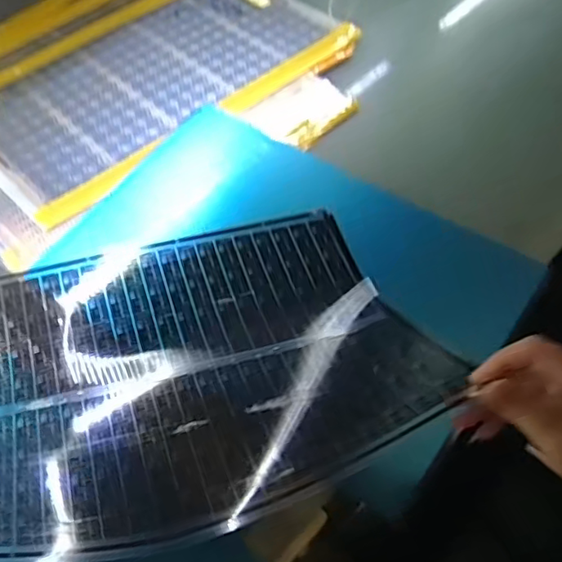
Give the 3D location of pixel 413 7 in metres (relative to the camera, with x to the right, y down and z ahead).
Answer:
(0.235, -0.514, 1.306)

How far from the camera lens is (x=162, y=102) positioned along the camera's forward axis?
75.5 cm

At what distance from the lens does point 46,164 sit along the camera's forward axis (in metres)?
0.668

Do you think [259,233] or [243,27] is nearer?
[259,233]

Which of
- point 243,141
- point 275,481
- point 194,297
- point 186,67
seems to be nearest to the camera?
point 275,481

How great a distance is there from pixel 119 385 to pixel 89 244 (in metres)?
0.185

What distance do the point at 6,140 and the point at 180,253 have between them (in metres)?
0.279

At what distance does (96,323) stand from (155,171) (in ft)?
0.728

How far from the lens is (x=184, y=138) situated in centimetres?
72.1

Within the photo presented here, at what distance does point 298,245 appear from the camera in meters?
0.647

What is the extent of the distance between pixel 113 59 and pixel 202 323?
432mm

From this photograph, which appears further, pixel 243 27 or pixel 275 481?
pixel 243 27

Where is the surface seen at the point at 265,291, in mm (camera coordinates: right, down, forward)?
(-21, 14, 602)

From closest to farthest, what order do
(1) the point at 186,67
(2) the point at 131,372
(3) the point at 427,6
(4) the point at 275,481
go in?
1. (4) the point at 275,481
2. (2) the point at 131,372
3. (1) the point at 186,67
4. (3) the point at 427,6

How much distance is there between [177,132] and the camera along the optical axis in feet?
2.383

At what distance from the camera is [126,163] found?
688mm

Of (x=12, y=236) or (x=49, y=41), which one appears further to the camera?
(x=49, y=41)

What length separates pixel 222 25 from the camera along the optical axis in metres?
0.863

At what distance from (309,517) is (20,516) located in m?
0.258

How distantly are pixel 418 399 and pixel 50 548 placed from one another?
29.7 cm

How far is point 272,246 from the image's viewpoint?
642 millimetres

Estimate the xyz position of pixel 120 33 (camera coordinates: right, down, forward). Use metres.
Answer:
(-0.232, -0.335, 0.829)

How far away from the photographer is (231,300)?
1.934 ft
